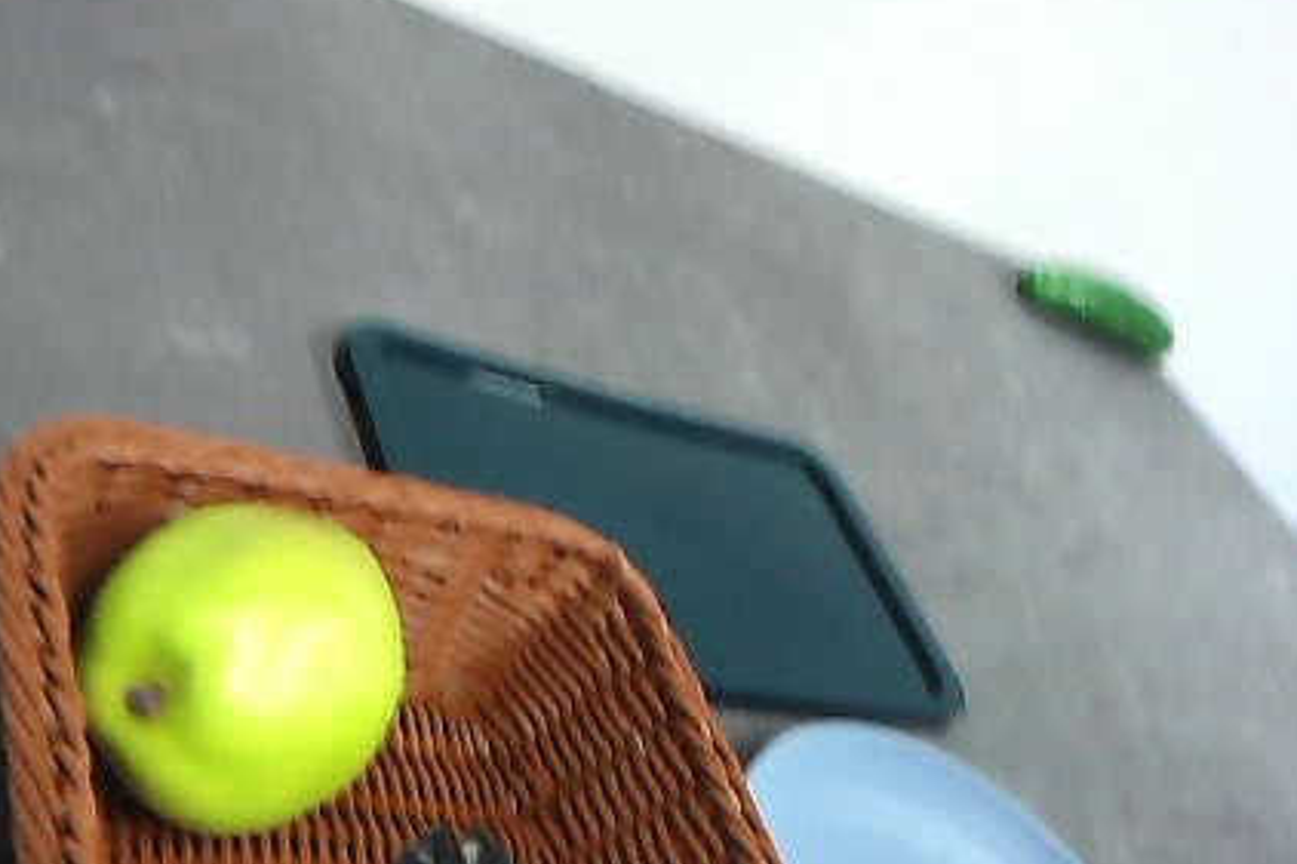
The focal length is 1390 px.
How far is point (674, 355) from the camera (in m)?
0.668
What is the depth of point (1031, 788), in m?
0.584
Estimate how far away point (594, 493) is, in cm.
54.5
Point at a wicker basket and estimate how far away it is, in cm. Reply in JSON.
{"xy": [557, 730], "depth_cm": 40.6}
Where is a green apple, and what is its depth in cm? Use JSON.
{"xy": [241, 638], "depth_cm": 28.7}
